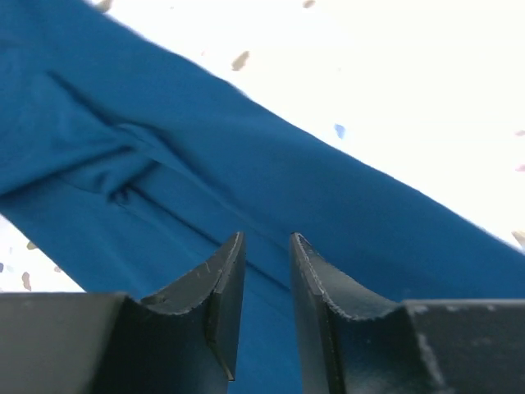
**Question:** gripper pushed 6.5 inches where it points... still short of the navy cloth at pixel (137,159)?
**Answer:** No

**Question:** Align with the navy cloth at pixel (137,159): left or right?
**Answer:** Left, judging by the image.

